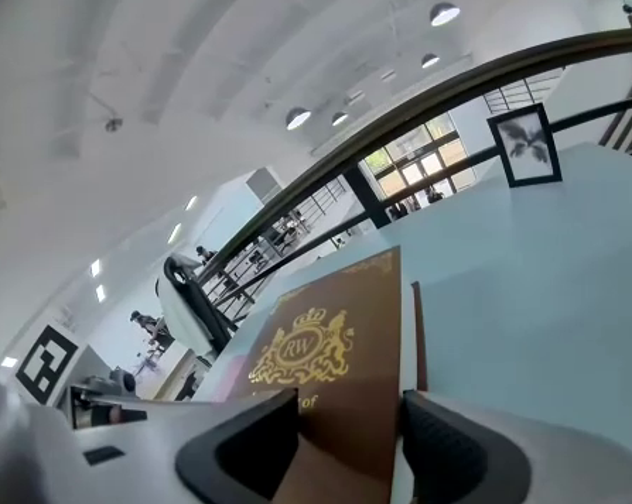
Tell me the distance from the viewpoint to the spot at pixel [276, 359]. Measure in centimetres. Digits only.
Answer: 13.2
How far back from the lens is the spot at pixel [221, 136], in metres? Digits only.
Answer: 4.290
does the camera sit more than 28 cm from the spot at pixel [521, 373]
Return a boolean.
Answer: false
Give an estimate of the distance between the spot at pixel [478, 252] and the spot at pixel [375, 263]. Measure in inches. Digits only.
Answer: 10.1
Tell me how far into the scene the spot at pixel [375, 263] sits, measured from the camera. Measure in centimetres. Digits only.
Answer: 14.2
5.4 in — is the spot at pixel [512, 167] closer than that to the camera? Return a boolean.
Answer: false
